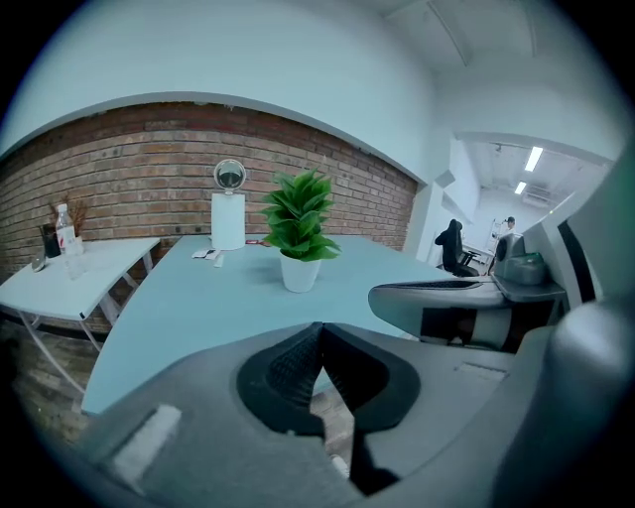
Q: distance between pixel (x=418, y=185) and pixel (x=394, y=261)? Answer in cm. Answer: 134.6
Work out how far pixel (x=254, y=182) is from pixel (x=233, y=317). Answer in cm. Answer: 68.8
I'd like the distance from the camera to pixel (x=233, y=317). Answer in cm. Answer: 24.1
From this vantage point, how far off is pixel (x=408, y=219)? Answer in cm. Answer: 157.1
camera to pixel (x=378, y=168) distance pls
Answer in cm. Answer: 108.8
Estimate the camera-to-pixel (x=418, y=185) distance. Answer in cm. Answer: 144.4
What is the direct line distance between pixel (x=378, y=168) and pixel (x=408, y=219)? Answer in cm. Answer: 79.8
